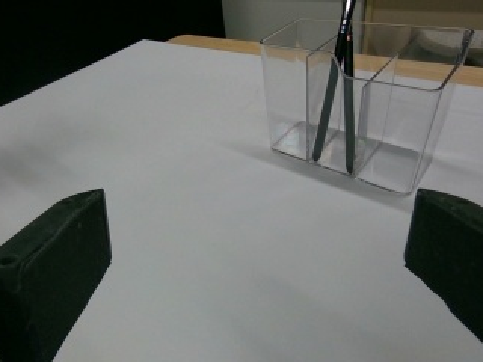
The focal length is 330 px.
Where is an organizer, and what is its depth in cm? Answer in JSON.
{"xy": [388, 100], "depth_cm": 20.4}
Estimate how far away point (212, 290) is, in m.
0.208
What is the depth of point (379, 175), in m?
0.244
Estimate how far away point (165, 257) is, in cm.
23.4
